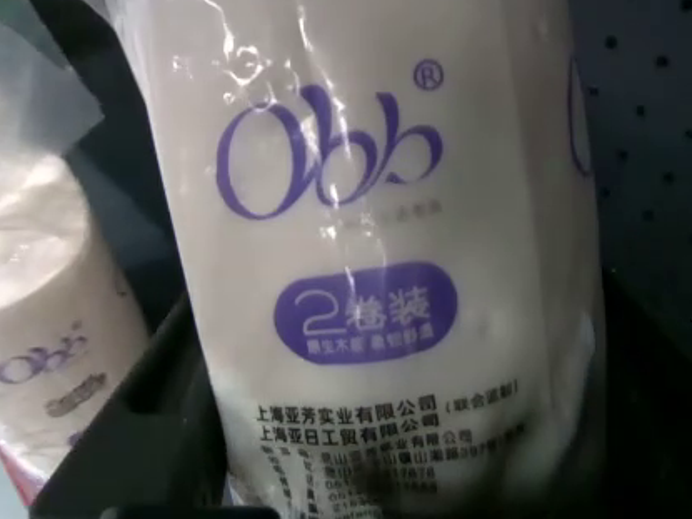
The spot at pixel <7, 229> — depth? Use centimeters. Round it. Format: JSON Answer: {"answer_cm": 18}
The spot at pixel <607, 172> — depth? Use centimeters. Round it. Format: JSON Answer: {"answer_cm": 30}
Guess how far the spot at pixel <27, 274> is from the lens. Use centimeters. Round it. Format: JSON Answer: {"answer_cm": 18}
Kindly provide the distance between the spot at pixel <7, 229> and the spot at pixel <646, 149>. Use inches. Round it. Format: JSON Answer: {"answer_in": 11}
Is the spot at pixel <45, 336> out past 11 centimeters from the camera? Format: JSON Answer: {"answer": true}
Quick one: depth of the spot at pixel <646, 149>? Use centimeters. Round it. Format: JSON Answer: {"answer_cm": 28}
